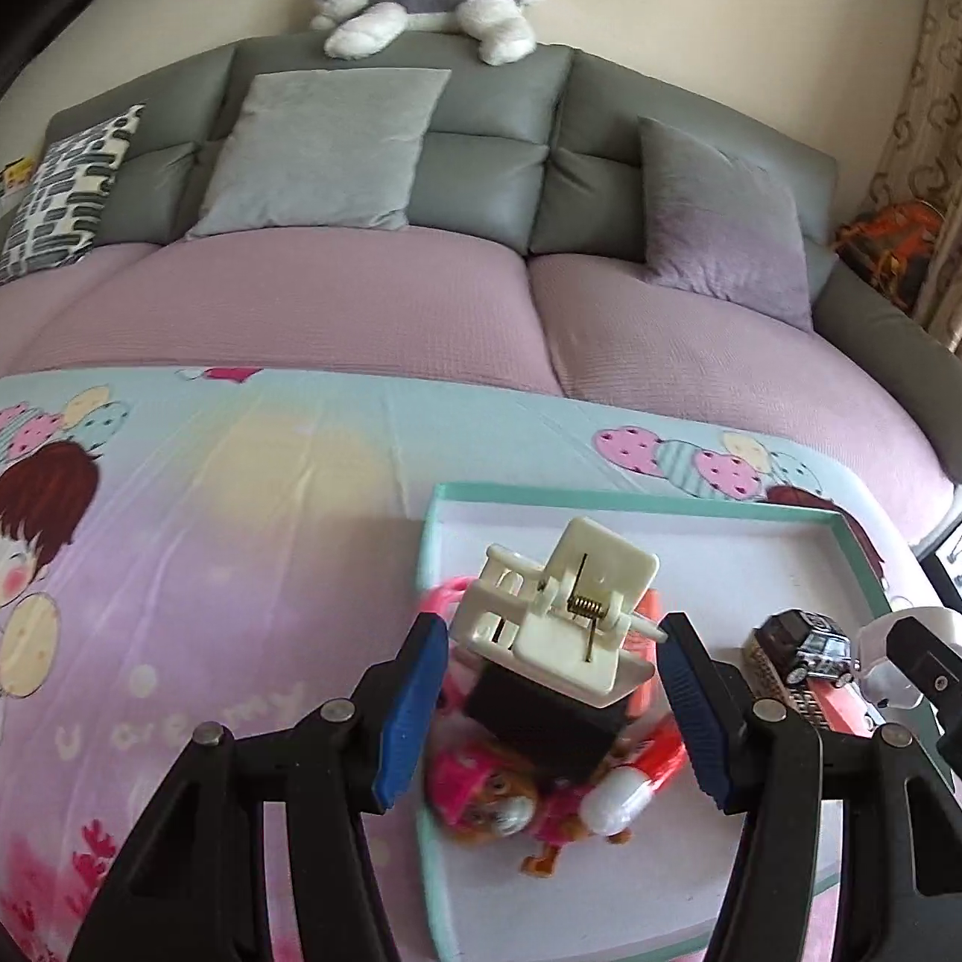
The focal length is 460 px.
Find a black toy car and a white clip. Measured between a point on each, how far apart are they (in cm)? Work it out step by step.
Black toy car: pixel (804, 647), depth ≈ 18.1 cm
White clip: pixel (556, 624), depth ≈ 9.3 cm
Gap in the image plane ≈ 12.4 cm
Depth gap = 18.1 - 9.3 = 8.8 cm
Straight-line distance = √(gap in the image plane² + depth gap²) = √(12.4² + 8.8²) = 15.2 cm
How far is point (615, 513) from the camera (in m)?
0.263
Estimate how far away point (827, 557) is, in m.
0.299
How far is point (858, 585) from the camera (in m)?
0.273
